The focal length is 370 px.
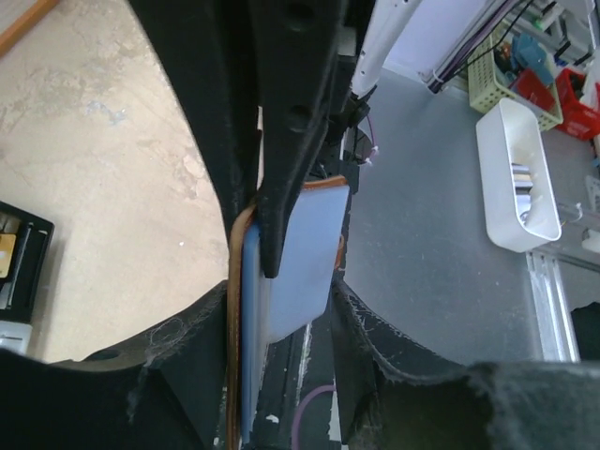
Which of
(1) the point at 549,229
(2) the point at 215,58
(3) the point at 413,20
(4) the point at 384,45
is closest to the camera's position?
(2) the point at 215,58

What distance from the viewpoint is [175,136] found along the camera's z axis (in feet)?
1.895

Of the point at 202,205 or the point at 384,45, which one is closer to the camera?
the point at 384,45

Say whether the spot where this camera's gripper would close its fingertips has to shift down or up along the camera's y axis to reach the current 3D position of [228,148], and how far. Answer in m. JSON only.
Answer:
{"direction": "up", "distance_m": 0.050}

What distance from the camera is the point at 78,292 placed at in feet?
1.446

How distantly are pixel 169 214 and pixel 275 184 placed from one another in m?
0.435

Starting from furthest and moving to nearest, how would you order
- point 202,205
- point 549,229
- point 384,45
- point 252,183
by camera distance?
point 549,229 > point 202,205 > point 384,45 > point 252,183

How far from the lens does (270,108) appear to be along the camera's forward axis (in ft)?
0.355

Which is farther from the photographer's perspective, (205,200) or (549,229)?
(549,229)

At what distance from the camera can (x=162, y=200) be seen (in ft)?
1.728

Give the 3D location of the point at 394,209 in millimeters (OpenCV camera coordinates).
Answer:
(162, -34, 662)

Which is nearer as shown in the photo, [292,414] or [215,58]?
[215,58]

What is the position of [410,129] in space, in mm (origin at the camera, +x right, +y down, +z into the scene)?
(223, -208, 770)

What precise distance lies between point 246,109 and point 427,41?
0.830m

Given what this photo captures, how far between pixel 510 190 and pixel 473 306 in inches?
9.13

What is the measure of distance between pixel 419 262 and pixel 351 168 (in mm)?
207

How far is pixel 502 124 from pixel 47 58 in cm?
84.0

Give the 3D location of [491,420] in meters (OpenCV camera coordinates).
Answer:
(0.018, 0.019, 0.036)

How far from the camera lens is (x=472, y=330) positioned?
24.06 inches

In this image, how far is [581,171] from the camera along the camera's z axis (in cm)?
251.0

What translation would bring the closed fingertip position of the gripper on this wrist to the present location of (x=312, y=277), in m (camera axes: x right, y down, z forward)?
(0.013, 0.006, 0.081)

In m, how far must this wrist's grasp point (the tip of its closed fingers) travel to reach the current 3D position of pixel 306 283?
0.079

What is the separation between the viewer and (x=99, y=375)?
49mm

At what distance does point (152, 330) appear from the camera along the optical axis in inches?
3.61

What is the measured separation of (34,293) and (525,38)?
1.176 metres

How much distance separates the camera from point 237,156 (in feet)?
0.396

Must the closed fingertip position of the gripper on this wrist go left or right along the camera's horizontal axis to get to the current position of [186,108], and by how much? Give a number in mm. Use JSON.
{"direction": "left", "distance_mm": 27}
